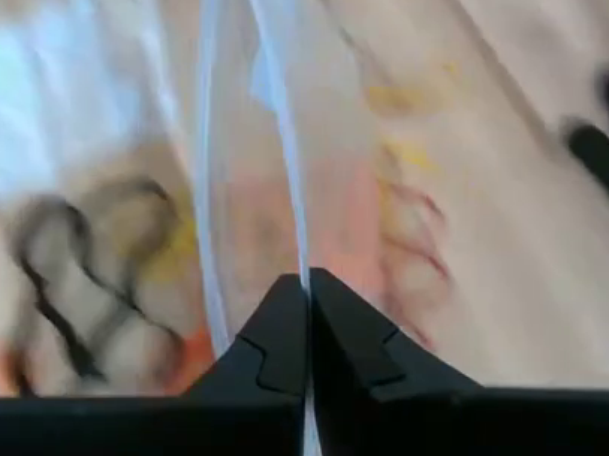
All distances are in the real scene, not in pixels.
(1) How far from the spot at pixel (187,32) is the spot at pixel (338,82)?
Solution: approx 12.5 cm
(2) Tell me how far into the scene the spot at pixel (47,84) sits, measured from the camera.
Solution: The spot at pixel (47,84) sits about 35.2 cm away.
(3) Distance of the spot at pixel (543,219) relative to the spot at pixel (47,84)?
Solution: About 35.5 cm.
(4) Where along the depth axis is the spot at pixel (596,177), counting from the camera?
Solution: About 29.2 cm.
(5) How far does the spot at pixel (543,219) lie from the point of view of this shot?
Solution: Roughly 28.9 cm from the viewpoint.
(6) In this image, which is closer: the spot at pixel (289,298) or the spot at pixel (51,78)?
Solution: Closer: the spot at pixel (289,298)
(7) Say the depth of the spot at pixel (187,32).
Solution: 35.6 cm, roughly.
